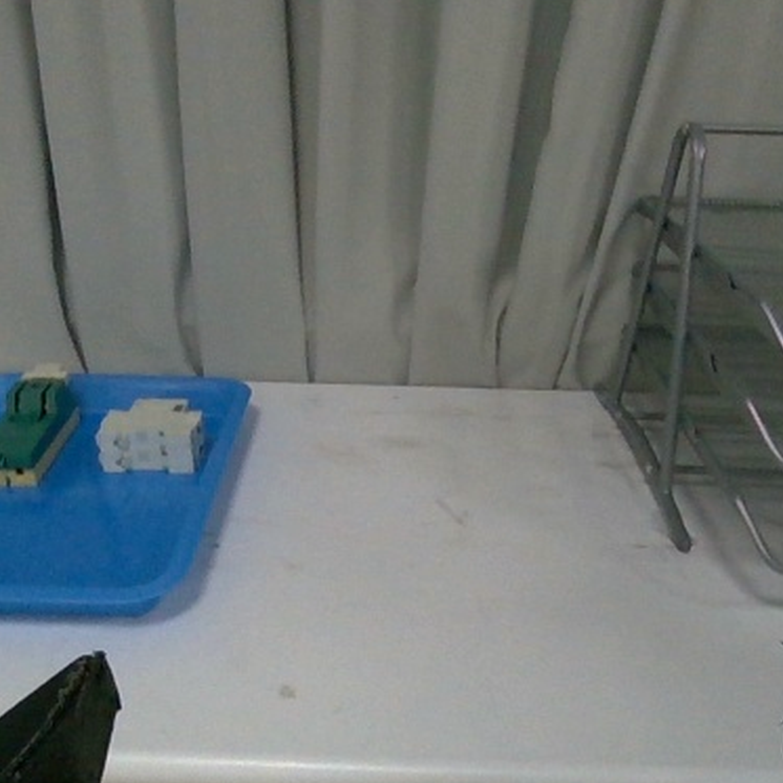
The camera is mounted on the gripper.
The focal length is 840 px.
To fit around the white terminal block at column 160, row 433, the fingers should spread 8.1 centimetres.
